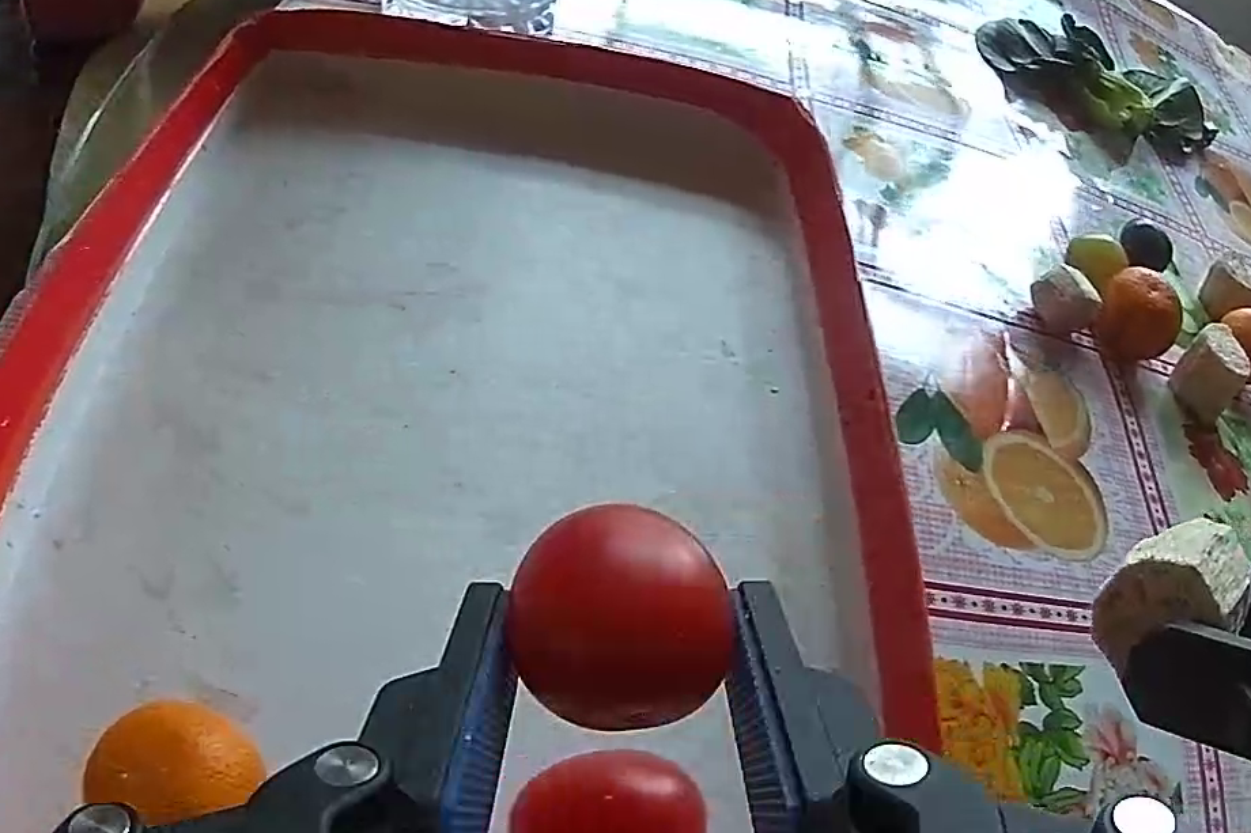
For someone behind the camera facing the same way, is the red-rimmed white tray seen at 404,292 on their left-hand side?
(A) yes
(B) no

A

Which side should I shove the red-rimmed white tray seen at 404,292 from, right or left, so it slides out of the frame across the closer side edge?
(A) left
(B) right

B

